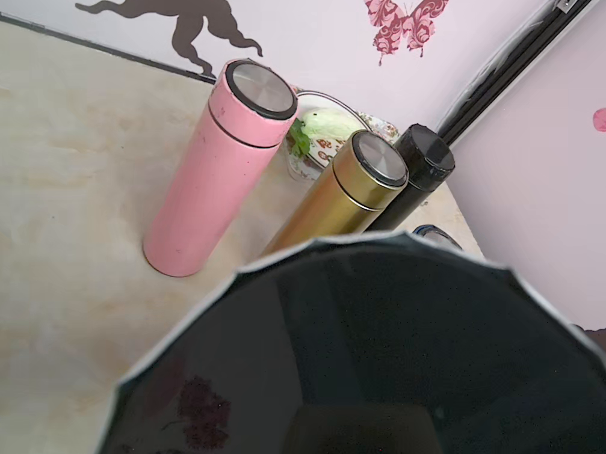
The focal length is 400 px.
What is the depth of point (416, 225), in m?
0.725
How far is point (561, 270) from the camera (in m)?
0.766
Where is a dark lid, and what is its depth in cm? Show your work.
Location: (422, 148)
Edges: (401, 134), (444, 180)
Size in pixels = √((444 - 401)² + (180 - 134)²) = 63 px
Real size ≈ 6.1 cm
Depth = focal length × real size / size in pixels = 400 × 6.1 / 63 = 38.7 cm
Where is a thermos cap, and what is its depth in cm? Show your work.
Location: (370, 168)
Edges: (343, 146), (395, 194)
Size in pixels = √((395 - 343)² + (194 - 146)²) = 71 px
Real size ≈ 5.6 cm
Depth = focal length × real size / size in pixels = 400 × 5.6 / 71 = 31.5 cm
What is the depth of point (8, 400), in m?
0.287
